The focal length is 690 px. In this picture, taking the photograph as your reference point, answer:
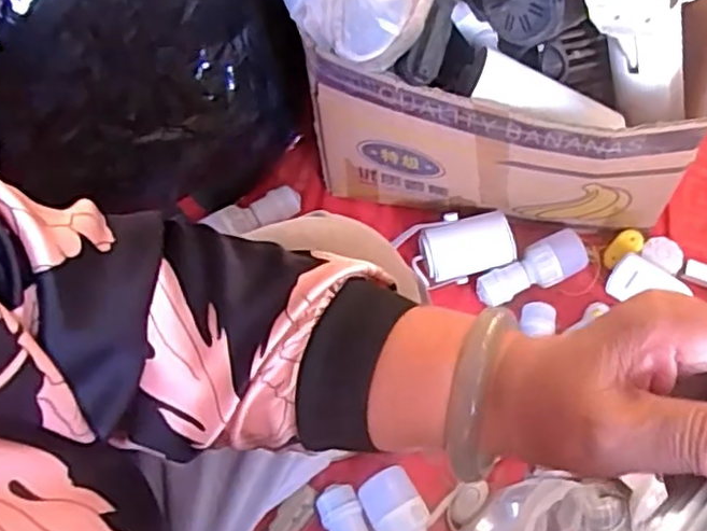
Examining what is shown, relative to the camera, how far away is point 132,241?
33.1 cm

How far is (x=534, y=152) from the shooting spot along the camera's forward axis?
0.708m

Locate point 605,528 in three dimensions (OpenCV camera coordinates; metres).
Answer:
(0.271, 0.277, 0.710)

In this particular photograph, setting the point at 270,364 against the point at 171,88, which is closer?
the point at 270,364

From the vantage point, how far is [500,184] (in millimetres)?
803

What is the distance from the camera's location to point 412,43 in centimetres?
65.5

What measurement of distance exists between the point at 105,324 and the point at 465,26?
0.583 m

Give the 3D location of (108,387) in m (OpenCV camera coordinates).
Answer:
(-0.101, 0.050, 0.310)

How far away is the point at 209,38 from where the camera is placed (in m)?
0.846

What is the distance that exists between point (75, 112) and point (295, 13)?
0.288 m

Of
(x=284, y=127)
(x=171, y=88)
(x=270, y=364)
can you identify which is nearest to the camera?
(x=270, y=364)

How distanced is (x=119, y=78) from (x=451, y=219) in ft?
1.354

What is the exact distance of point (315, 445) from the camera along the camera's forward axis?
329 millimetres

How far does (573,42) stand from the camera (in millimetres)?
746

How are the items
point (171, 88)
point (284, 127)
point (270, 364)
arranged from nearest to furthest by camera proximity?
point (270, 364)
point (171, 88)
point (284, 127)

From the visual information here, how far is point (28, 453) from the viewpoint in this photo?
0.278 meters

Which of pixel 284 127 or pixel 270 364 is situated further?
pixel 284 127

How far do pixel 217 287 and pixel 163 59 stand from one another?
59.0 cm

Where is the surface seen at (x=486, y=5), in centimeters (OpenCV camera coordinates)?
(14.1, -27.1, 68.7)

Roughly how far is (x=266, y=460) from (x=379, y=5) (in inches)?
16.32

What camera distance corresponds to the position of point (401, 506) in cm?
73.5

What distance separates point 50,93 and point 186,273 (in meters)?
0.553
